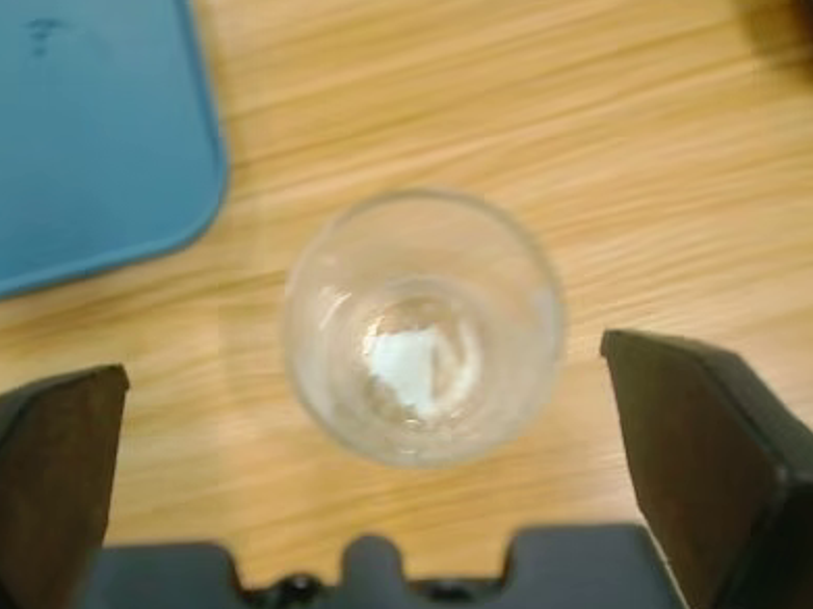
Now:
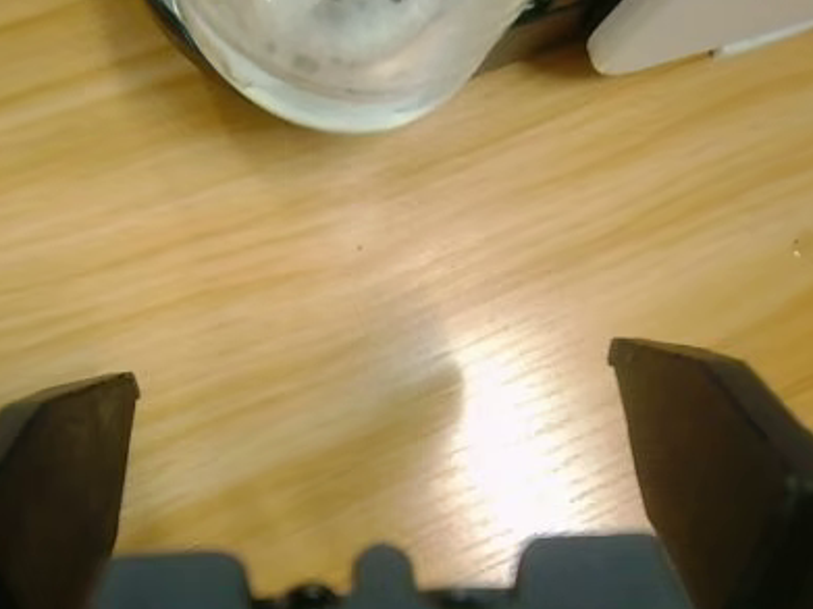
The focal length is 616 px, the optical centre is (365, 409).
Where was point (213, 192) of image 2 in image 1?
[807, 129]
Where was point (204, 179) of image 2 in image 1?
[803, 121]
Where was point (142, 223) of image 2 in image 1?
[761, 144]
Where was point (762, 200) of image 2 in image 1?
out of view
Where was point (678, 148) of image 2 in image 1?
out of view
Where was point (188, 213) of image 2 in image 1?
[790, 140]
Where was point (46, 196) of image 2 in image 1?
[708, 126]
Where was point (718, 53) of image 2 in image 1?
out of view
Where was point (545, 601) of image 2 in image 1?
on the gripper
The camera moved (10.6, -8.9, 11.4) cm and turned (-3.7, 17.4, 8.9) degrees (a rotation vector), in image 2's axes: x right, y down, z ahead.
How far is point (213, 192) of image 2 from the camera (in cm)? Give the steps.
In image 1: (807, 129)
Lens distortion: small
Corrected for the turn = (807, 129) rotated by (3.7, -17.4, -8.9) degrees = (534, 77)
Shift in x = 534 - 213 = 321 px
Pixels from centre = 534 - 365 = 169 px
Depth = (focal length × move right - pixels from centre × move ahead) / shift = (616 × 10.6 - 169 × 11.4) / 321 = (6529.6 - 1926.6) / 321 = 4603 / 321 = 14.3 cm
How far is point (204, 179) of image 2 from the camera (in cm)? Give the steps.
In image 1: (803, 121)
Lens distortion: small
Corrected for the turn = (803, 121) rotated by (3.7, -17.4, -8.9) degrees = (530, 70)
Shift in x = 530 - 204 = 326 px
Pixels from centre = 530 - 365 = 165 px
Depth = (focal length × move right - pixels from centre × move ahead) / shift = (616 × 10.6 - 165 × 11.4) / 326 = (6529.6 - 1881) / 326 = 4648.6 / 326 = 14.3 cm
